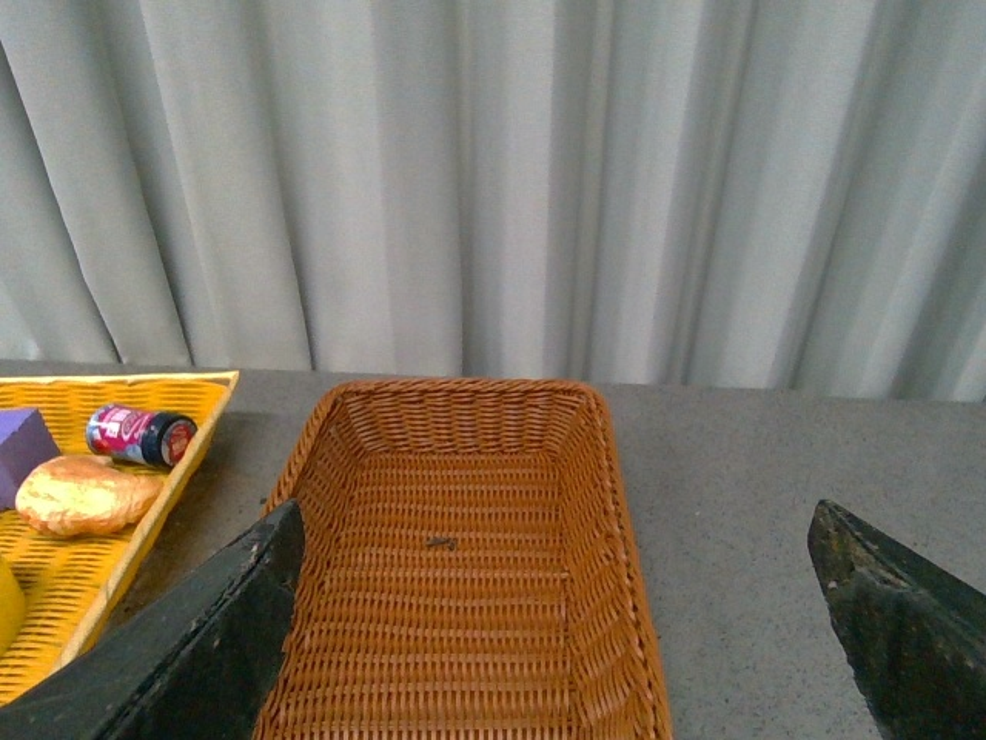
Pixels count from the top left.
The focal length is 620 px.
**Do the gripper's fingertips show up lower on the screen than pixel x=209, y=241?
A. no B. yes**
B

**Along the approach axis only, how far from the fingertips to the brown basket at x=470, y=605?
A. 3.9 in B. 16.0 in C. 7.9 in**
C

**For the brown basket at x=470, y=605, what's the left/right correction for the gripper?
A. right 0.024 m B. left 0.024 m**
B

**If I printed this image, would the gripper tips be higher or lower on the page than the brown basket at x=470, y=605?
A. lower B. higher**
B

